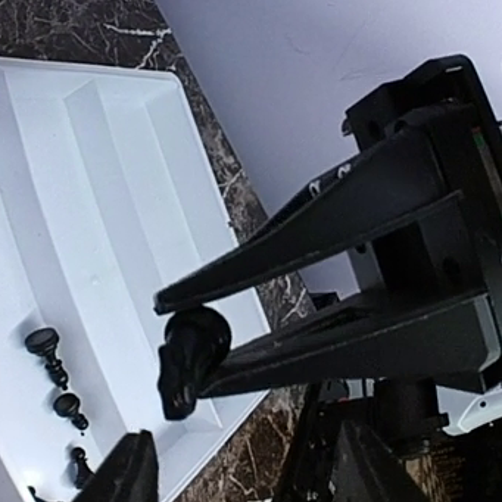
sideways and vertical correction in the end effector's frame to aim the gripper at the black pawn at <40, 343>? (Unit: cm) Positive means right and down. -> -10.8, 9.1
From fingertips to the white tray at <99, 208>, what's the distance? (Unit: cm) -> 27.0
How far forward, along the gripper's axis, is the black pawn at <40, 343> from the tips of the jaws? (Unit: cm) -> 12.8
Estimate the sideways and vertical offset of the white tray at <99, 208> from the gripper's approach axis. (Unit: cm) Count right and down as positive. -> -9.9, 6.7
